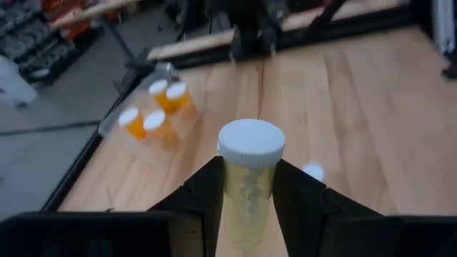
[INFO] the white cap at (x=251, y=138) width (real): 2.5 centimetres.
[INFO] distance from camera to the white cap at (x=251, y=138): 8.8 centimetres.
